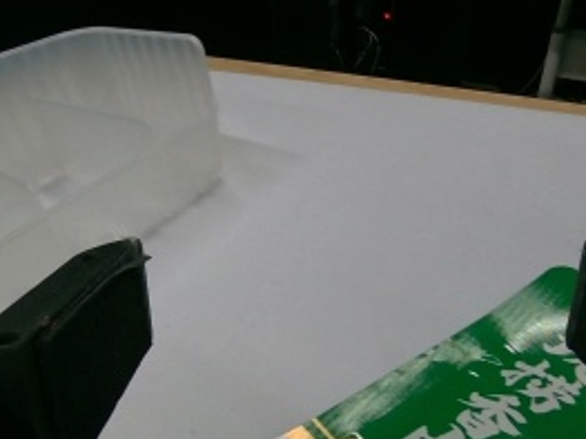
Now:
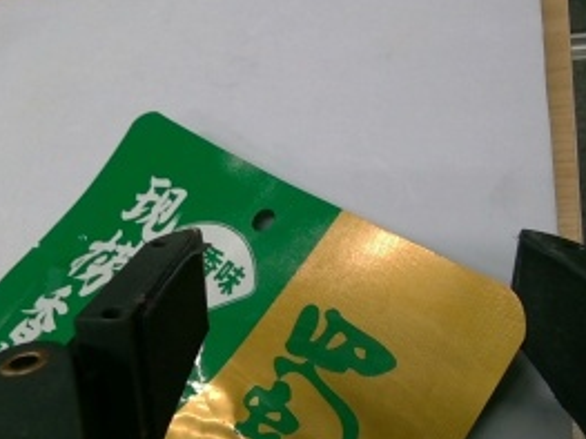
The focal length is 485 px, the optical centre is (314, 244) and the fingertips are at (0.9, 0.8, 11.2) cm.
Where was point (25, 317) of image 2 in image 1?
[466, 408]
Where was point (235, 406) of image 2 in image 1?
out of view
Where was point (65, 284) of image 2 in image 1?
[508, 392]
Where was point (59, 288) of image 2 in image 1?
[501, 394]
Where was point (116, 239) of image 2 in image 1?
[544, 368]
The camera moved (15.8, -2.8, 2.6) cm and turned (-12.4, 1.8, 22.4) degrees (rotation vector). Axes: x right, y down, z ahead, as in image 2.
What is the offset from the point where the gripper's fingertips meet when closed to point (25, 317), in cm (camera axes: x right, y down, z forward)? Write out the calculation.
Match in image 1: (466, 408)
Lens distortion: small
Corrected for the turn = (466, 408) rotated by (12.4, -1.8, -22.4) degrees = (474, 236)
Disparity in x = 474 - 25 = 449 px
Pixels from centre = 474 - 314 = 160 px
Depth = (focal length · move right - pixels from centre · move ahead) / disparity = (485 · 15.8 - 160 · 2.6) / 449 = (7663 - 416) / 449 = 7247 / 449 = 16.1 cm
Right of the camera = (x - centre x) · depth / focal length = (25 - 314) · 16.1 / 485 = -9.6 cm
Down from the camera = (y - centre y) · depth / focal length = (317 - 244) · 16.1 / 485 = 2.4 cm
Offset = (right, down, depth) - fingertips = (-9.6, 2.4, 16.1) - (0.9, 0.8, 11.2) = (-10.5, 1.6, 4.9) cm
Is that point where the fingertips would close? no
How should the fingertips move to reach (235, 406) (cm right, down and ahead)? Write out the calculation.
Match in image 1: out of view, so can't triangulate
Depth ≈ 11.9 cm
Right of the camera = (x - centre x) · depth / focal length = (235 - 314) · 11.9 / 485 = -1.9 cm
Down from the camera = (y - centre y) · depth / focal length = (406 - 244) · 11.9 / 485 = 4.0 cm
Offset = (right, down, depth) - fingertips = (-1.9, 4.0, 11.9) - (0.9, 0.8, 11.2) = (-2.8, 3.2, 0.7) cm
Is that point where the fingertips would close? no
